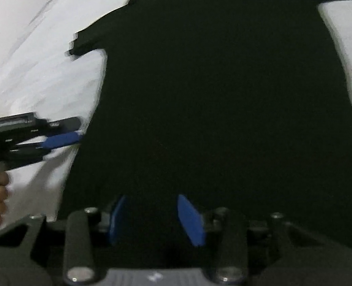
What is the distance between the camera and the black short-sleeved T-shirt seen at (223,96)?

0.267 meters

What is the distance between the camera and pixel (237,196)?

0.208 meters

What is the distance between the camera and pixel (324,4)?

0.264 meters

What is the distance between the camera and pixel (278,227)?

0.083 meters

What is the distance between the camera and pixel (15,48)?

1.001 meters

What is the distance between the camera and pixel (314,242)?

0.071 meters

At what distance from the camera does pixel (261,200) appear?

0.197 meters

